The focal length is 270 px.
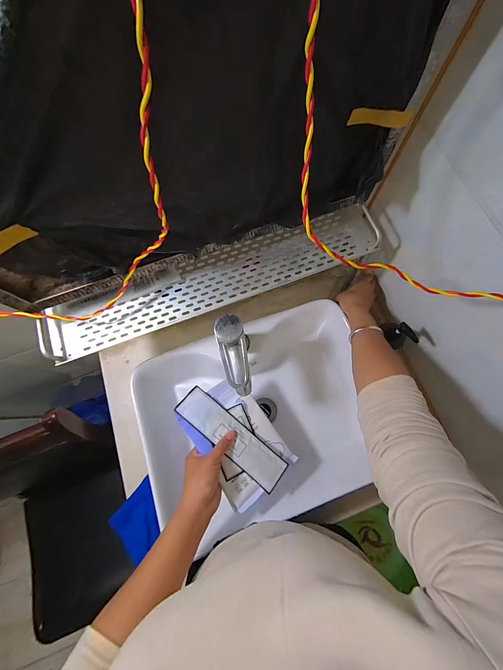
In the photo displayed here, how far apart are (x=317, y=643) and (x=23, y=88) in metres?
0.43

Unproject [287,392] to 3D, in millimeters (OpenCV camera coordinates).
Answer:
(90, 132, 652)

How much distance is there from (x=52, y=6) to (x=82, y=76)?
0.121 feet

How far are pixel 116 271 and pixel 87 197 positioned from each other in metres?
0.13

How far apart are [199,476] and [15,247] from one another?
0.39 metres

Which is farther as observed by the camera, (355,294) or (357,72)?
(355,294)

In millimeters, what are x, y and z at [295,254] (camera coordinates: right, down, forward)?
(82, -149, 482)

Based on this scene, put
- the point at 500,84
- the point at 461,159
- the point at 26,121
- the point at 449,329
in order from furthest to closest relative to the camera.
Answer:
the point at 449,329 > the point at 461,159 > the point at 500,84 > the point at 26,121

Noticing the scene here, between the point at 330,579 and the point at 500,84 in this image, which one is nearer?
the point at 330,579

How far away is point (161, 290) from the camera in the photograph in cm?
47.4

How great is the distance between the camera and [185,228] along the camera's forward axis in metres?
0.37

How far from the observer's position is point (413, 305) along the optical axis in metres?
0.53

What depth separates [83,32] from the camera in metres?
0.18

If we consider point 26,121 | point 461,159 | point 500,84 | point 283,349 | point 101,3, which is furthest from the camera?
point 283,349

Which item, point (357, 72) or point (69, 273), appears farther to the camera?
point (69, 273)

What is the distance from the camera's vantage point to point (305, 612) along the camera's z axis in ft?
0.68

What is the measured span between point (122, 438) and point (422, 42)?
2.740ft

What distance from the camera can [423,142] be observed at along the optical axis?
375 mm

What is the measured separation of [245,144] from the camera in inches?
13.18

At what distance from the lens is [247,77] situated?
28.6 centimetres

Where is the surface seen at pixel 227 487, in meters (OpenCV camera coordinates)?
(-0.037, 0.256, 0.483)

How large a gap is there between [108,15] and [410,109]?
321 mm

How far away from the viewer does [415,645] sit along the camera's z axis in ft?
0.54
